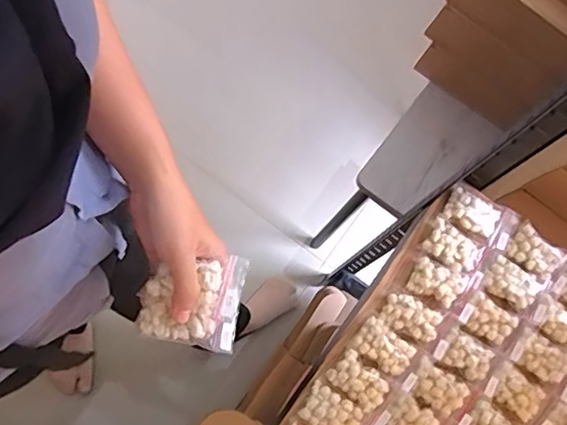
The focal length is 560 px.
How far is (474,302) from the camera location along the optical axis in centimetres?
59.3

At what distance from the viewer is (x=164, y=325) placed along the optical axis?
398 millimetres

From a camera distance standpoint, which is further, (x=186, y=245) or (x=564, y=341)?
(x=564, y=341)

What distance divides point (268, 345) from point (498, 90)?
1.39 meters

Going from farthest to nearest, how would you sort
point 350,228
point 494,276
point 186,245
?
point 350,228
point 494,276
point 186,245

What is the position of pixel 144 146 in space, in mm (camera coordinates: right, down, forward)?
(-96, -45, 385)

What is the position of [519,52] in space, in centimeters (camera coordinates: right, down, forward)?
(30.8, -20.8, 76.2)

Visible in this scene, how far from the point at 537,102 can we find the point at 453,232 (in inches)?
11.61

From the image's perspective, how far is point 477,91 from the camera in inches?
34.81

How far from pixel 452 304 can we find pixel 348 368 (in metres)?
0.13

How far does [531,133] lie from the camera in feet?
1.69

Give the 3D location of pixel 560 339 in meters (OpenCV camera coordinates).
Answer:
(0.289, 0.133, 0.596)

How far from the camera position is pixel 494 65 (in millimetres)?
815

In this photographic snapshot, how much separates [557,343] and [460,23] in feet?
1.51

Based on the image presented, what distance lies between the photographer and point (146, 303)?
404 millimetres

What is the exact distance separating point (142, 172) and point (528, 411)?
453mm

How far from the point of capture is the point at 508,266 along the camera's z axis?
1.998ft

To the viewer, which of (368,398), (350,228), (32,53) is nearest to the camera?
(32,53)

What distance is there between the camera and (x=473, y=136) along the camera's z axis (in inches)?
38.47

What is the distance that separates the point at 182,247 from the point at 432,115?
695 millimetres

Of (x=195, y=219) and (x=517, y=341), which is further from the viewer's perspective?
(x=517, y=341)

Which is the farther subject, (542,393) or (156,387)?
(156,387)

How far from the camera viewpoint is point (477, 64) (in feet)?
2.75
